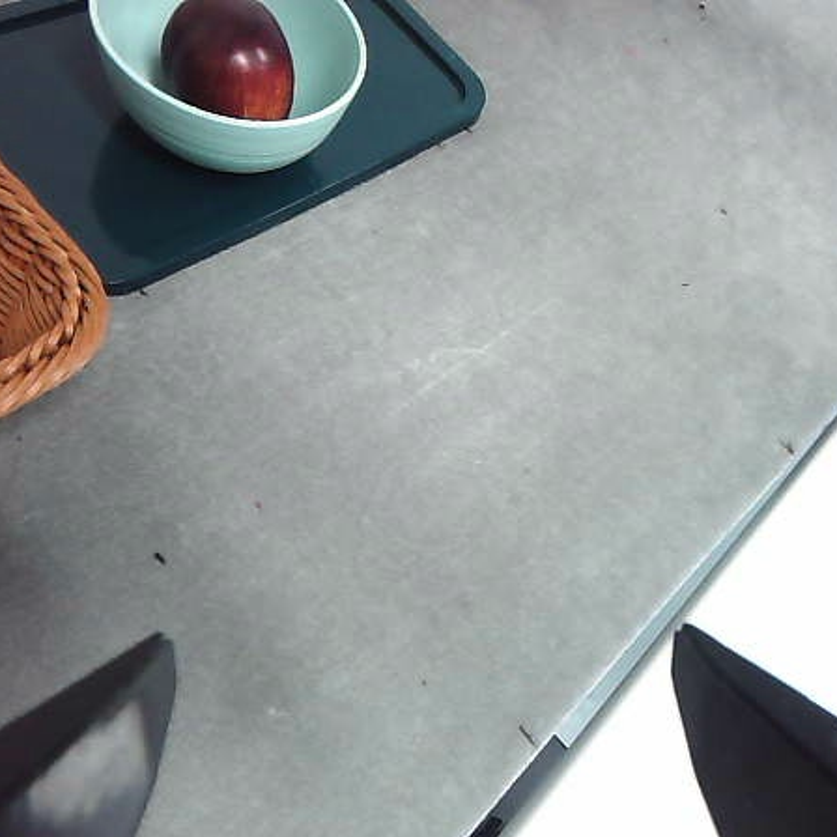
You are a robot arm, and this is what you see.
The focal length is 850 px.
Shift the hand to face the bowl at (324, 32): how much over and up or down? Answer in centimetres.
5.1 cm left and 11.6 cm up

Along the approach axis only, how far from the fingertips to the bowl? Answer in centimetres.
35.4 cm

